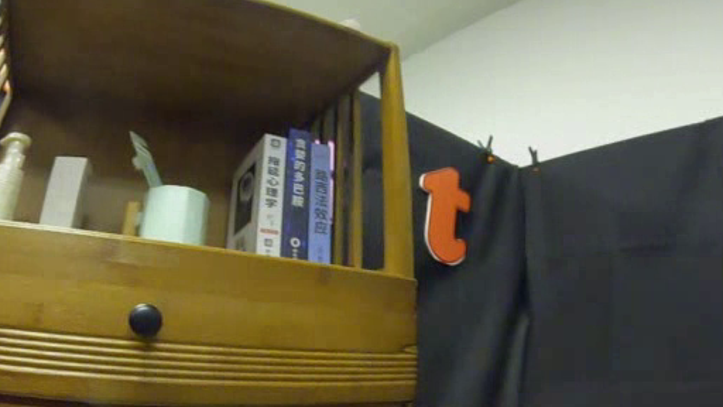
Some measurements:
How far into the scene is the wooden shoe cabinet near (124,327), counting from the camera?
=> Roughly 29.1 centimetres
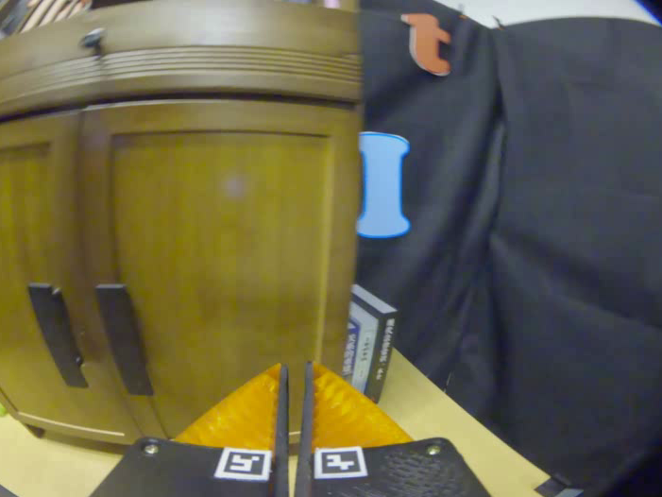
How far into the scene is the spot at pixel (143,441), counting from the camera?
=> Roughly 5.8 centimetres
